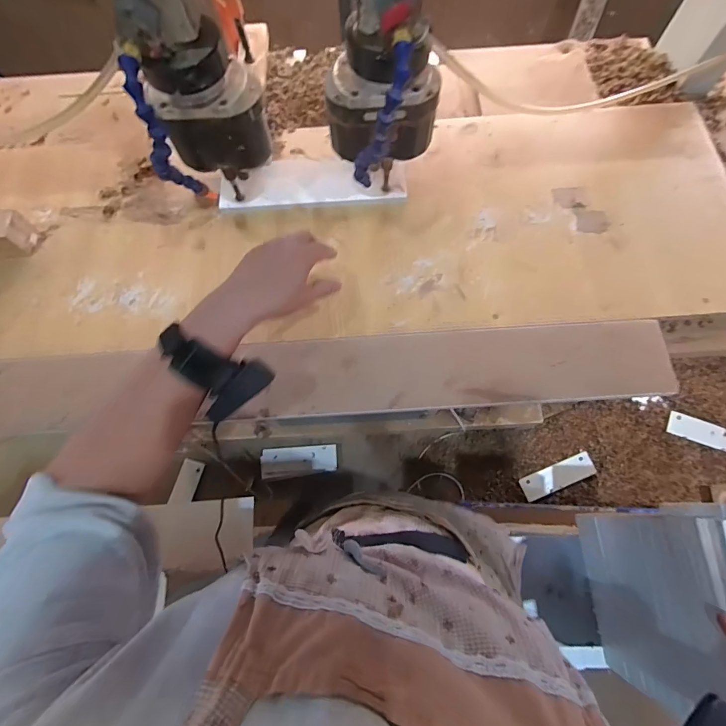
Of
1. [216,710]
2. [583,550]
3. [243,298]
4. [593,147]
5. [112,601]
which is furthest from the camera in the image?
[583,550]

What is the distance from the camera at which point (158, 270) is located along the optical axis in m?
0.551

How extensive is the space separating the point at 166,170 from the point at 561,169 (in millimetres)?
555

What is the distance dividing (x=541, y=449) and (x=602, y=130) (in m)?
1.190

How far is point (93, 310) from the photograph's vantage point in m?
0.538

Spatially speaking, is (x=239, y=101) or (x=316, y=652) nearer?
(x=316, y=652)

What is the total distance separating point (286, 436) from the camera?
148.3 centimetres

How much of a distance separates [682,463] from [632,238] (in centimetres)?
139.3

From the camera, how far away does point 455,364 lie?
1.596ft

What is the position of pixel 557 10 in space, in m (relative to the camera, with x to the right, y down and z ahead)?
(0.706, -1.280, 1.420)

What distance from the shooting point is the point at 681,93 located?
644 millimetres

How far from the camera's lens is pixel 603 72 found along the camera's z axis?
0.667 m

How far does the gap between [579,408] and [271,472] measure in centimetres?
124.9

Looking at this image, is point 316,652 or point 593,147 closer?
point 316,652

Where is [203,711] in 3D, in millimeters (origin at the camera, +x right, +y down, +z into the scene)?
(-76, 167, 187)

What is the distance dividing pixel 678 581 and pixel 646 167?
24.06 inches

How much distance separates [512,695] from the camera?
228 millimetres

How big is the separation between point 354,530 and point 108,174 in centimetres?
64.8

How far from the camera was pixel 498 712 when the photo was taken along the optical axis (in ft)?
0.715

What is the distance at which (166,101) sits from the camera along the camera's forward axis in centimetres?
41.9

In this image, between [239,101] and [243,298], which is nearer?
[243,298]

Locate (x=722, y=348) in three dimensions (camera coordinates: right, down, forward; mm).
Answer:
(453, -19, 493)

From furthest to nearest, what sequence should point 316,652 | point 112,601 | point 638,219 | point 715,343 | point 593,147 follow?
point 593,147, point 638,219, point 715,343, point 112,601, point 316,652
